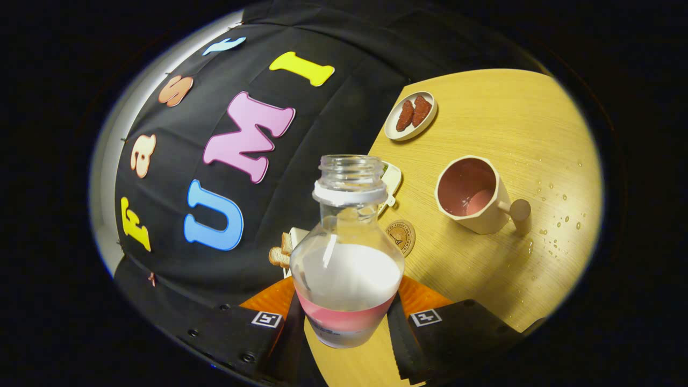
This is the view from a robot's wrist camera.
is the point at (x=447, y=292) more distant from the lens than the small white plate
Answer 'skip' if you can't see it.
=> no
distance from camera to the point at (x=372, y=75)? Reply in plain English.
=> The camera sees the point at (x=372, y=75) at a depth of 64.6 cm.
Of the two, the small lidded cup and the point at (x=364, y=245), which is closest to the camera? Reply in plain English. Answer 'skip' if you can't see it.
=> skip
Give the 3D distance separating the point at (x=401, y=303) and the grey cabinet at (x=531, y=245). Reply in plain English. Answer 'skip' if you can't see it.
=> skip
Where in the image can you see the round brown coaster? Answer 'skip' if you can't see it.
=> (x=401, y=236)
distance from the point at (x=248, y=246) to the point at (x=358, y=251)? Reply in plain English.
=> The distance of the point at (x=248, y=246) from the point at (x=358, y=251) is about 74.8 cm.
